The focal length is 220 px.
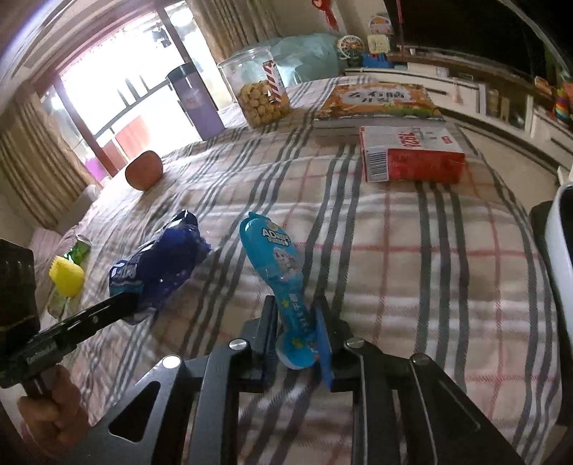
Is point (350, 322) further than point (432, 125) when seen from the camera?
No

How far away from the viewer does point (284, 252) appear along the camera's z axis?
12.9cm

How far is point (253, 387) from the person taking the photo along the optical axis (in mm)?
65

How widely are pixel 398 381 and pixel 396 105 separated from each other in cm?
29.2

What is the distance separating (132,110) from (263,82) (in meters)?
3.547

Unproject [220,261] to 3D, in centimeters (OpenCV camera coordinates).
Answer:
(-5.8, 1.3, 17.6)

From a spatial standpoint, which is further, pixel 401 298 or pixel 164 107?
pixel 164 107

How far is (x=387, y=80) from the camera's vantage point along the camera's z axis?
1208 mm

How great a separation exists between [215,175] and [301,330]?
26.1 centimetres

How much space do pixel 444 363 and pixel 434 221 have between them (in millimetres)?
90

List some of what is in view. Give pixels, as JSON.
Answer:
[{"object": "cap", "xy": [66, 277]}]

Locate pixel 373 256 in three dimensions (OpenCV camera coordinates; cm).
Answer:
(5.2, 0.7, 13.3)

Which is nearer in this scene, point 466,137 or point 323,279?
point 323,279

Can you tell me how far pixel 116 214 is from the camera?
15.03 inches

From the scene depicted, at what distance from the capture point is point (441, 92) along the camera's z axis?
3.084 ft

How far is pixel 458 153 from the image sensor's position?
12.0 centimetres

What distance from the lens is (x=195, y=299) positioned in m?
0.164

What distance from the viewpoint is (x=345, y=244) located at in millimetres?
145
